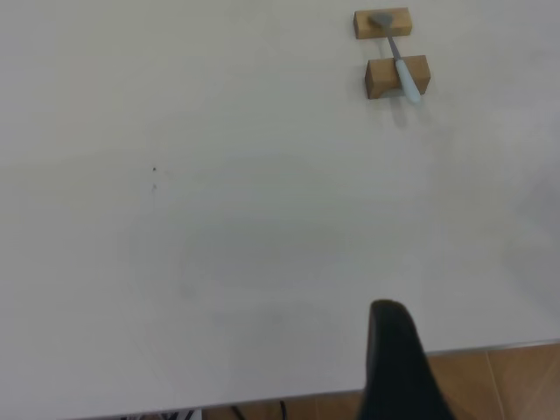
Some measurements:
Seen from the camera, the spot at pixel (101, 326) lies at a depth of 44 cm.
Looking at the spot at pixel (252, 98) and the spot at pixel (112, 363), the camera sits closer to the spot at pixel (112, 363).
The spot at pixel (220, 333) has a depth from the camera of 44 cm.
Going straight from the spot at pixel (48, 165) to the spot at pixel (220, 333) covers 24 cm.
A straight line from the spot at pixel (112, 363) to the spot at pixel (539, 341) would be 34 cm long.
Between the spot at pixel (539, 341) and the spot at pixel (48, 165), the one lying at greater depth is the spot at pixel (48, 165).
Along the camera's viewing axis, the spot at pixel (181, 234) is 48 cm out.
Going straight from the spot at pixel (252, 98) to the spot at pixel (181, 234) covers 16 cm.
